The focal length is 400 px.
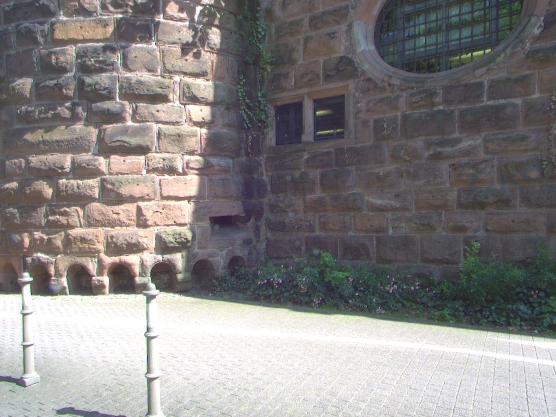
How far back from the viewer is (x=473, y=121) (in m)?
6.42

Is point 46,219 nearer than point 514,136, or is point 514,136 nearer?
point 514,136

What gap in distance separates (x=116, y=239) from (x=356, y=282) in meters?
4.02

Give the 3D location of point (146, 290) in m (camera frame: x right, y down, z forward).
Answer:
(-2.31, 1.37, 6.77)

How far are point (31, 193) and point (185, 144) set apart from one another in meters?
2.76

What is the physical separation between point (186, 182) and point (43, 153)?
248 centimetres

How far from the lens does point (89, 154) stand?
6609 mm

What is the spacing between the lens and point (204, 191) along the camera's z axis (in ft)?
23.5

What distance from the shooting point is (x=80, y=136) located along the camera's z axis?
21.6 ft

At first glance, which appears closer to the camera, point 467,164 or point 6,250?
point 467,164

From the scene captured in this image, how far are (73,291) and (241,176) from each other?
3.63 m

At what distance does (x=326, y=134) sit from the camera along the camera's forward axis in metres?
7.81

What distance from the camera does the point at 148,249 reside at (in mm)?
6744

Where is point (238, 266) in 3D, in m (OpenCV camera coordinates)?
(-0.81, 1.11, 7.89)

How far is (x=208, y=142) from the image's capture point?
7203 millimetres

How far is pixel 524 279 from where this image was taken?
507 cm

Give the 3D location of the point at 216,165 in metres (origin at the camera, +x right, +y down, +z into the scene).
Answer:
(-1.13, -0.75, 7.24)

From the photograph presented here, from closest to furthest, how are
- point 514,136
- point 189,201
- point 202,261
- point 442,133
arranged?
1. point 514,136
2. point 442,133
3. point 189,201
4. point 202,261

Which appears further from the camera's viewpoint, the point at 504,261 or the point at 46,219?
the point at 46,219

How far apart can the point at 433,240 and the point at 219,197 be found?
3760mm

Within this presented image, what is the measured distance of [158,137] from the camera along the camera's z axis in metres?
6.85

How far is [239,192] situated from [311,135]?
1744 millimetres

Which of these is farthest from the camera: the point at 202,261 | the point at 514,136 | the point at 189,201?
the point at 202,261
